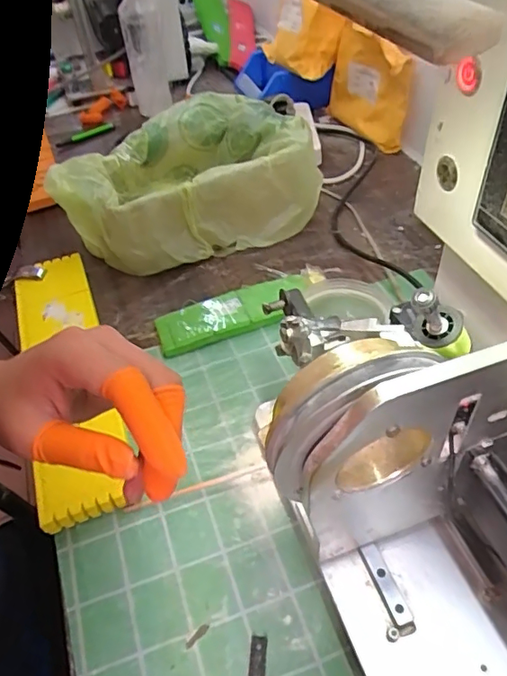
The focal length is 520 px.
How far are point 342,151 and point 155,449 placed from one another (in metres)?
0.738

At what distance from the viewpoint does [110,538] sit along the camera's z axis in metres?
0.433

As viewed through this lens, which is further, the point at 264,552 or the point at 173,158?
the point at 173,158

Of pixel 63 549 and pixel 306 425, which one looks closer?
pixel 306 425

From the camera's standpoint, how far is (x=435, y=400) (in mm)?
271

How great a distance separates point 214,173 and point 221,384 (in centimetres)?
26.3

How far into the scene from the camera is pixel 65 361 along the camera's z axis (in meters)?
0.271

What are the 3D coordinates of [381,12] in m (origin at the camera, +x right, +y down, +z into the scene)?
(0.047, -0.120, 0.193)

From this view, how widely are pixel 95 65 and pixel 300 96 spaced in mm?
465

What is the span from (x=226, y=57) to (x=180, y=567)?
1.122m

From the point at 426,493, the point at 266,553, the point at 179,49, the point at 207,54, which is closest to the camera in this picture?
the point at 426,493

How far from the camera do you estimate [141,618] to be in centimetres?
38.7

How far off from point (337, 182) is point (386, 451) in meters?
0.558

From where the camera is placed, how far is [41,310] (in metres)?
0.612

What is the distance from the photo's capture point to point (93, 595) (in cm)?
40.3

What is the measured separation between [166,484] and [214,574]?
0.603 ft

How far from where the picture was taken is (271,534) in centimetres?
42.4

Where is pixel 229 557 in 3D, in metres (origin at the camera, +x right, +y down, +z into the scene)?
(-0.019, 0.174, 0.414)

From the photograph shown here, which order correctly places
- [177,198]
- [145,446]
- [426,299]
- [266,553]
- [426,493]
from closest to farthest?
[145,446] → [426,299] → [426,493] → [266,553] → [177,198]

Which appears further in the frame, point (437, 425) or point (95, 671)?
point (95, 671)

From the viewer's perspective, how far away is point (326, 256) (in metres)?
0.677

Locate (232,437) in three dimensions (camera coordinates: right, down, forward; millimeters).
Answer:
(-20, 93, 490)

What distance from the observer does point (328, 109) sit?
971mm
